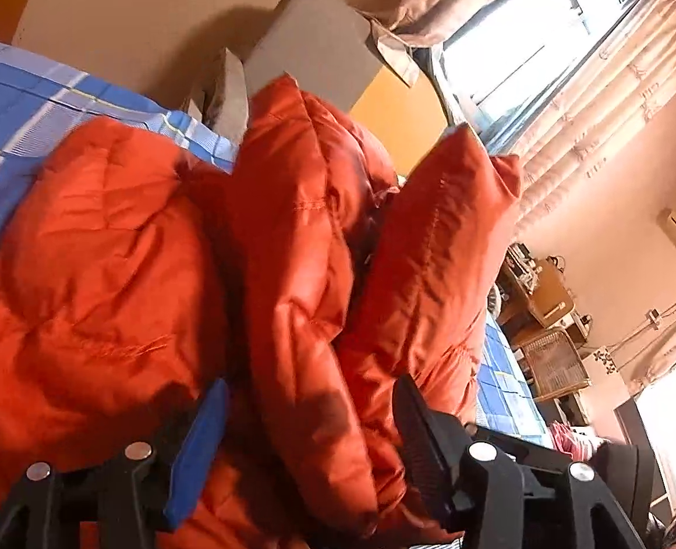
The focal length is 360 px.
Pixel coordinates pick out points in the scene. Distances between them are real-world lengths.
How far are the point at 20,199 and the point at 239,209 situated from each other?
16.7 cm

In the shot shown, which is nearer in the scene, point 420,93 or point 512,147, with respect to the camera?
point 420,93

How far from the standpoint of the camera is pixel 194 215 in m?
0.155

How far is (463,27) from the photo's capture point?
1.134 m

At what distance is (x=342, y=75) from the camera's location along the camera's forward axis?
992mm

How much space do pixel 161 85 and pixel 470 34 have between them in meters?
1.281

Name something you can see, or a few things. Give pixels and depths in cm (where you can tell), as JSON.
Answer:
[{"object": "orange padded jacket", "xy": [105, 277], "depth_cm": 11.5}, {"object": "grey box", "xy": [315, 45], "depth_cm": 90.7}, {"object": "window", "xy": [542, 21]}, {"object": "wicker basket", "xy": [554, 365]}]

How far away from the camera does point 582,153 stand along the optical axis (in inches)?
57.72

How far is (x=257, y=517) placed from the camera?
4.35 inches

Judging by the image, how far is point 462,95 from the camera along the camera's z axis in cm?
147.7

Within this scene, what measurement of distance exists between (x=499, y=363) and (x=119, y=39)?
152.8 cm

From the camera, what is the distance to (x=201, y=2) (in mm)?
919

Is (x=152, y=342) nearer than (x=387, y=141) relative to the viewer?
Yes

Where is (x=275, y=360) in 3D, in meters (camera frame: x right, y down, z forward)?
(-0.021, 0.028, 0.116)

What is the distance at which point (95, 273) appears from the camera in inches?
4.46

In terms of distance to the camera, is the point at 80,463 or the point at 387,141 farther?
the point at 387,141

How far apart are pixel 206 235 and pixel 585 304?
314.3 centimetres

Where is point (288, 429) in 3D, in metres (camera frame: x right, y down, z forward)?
(-0.016, 0.053, 0.115)
